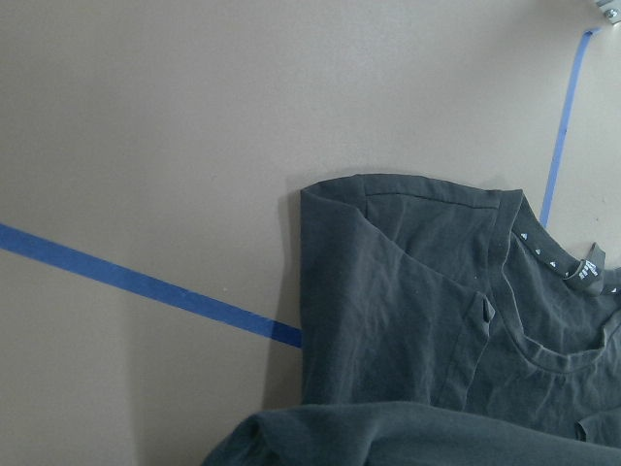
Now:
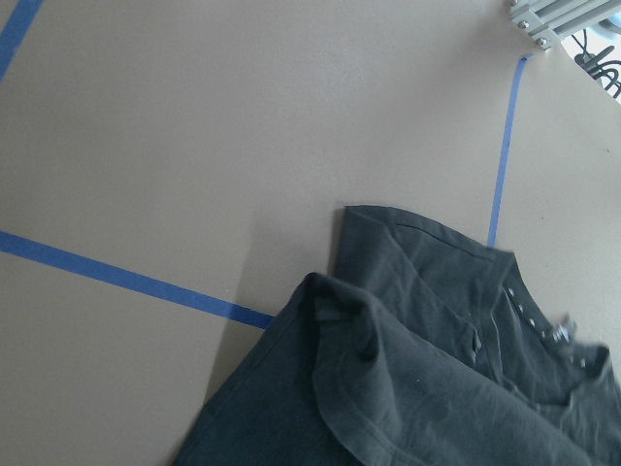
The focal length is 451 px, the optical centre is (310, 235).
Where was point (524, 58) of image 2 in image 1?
[589, 33]
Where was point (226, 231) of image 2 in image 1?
[230, 216]
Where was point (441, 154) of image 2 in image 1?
[489, 138]
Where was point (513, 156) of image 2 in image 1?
[570, 145]
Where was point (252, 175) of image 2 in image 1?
[265, 149]
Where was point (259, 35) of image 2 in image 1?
out of view
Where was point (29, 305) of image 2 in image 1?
out of view
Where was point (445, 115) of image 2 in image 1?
[496, 92]
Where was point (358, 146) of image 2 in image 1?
[393, 122]
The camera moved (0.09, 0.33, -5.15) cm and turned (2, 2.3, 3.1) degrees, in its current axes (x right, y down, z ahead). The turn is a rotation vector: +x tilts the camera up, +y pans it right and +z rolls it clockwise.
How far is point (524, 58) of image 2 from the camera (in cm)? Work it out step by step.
Match in image 1: (589, 33)
Lens distortion: small
Corrected for the turn = (589, 33) rotated by (-2, -2.3, -3.1) degrees = (550, 42)
Shift in x = 550 - 524 = 26 px
Pixels from centre = 550 - 310 = 240 px
Depth = (focal length * move right - pixels from centre * move ahead) / shift = (451 * 0.09 - 240 * (-5.15)) / 26 = (40.59 - (-1236)) / 26 = 1276.59 / 26 = 49.1 cm
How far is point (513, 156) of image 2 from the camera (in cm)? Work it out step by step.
Match in image 1: (570, 145)
Lens distortion: small
Corrected for the turn = (570, 145) rotated by (-2, -2.3, -3.1) degrees = (540, 150)
Shift in x = 540 - 513 = 27 px
Pixels from centre = 540 - 310 = 230 px
Depth = (focal length * move right - pixels from centre * move ahead) / shift = (451 * 0.09 - 230 * (-5.15)) / 27 = (40.59 - (-1184.5)) / 27 = 1225.09 / 27 = 45.4 cm
